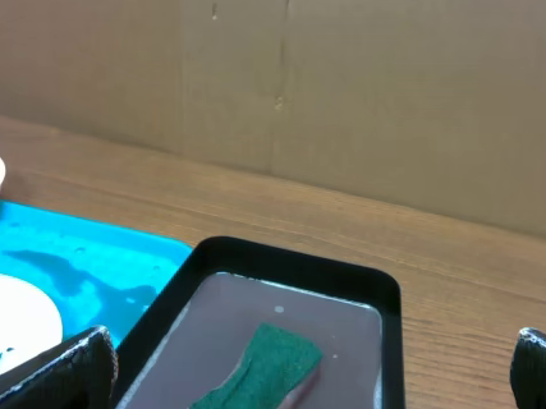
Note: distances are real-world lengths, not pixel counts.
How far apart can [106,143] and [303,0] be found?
388 millimetres

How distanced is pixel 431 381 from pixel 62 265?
13.45 inches

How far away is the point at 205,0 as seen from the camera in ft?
1.862

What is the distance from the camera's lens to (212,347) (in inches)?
12.99

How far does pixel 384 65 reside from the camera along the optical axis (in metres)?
0.534

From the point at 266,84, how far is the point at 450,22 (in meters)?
0.257

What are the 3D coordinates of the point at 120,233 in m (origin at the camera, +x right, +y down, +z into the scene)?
(-0.156, 0.030, 0.446)

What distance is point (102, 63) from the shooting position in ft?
2.179

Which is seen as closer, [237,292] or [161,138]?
[237,292]

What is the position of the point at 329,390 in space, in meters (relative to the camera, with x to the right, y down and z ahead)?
(0.042, 0.136, 0.302)

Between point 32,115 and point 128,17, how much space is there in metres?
0.282

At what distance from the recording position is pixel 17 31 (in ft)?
2.278

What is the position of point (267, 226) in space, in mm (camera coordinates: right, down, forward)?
(-5, 27, 515)

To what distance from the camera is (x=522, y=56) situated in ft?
1.570

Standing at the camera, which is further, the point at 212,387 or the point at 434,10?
the point at 434,10

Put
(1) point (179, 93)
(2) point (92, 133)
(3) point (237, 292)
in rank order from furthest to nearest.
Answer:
(2) point (92, 133) > (1) point (179, 93) > (3) point (237, 292)

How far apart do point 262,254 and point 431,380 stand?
0.181 meters

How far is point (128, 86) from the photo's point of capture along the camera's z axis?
0.666 m

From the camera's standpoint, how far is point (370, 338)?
354 millimetres

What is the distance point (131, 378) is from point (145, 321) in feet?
0.124

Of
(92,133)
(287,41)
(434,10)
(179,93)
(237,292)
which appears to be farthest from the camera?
(92,133)

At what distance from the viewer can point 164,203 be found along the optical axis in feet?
1.762

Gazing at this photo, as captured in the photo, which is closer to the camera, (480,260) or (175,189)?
(480,260)
